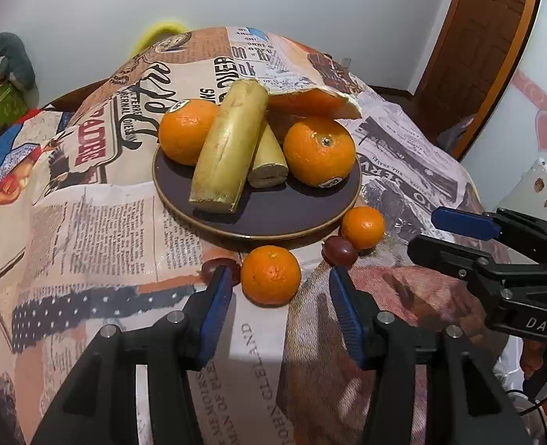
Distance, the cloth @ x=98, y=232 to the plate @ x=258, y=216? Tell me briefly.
Around 132 mm.
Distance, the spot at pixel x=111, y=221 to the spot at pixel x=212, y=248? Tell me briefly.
Around 89 mm.
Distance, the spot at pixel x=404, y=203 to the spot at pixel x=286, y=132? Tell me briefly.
Around 133 mm.
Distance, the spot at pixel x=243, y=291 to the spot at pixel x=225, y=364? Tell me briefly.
Around 47 mm.
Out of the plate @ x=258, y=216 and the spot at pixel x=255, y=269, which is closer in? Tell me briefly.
The spot at pixel x=255, y=269 is closer.
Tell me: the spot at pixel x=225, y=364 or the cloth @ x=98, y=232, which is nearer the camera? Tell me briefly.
The spot at pixel x=225, y=364.
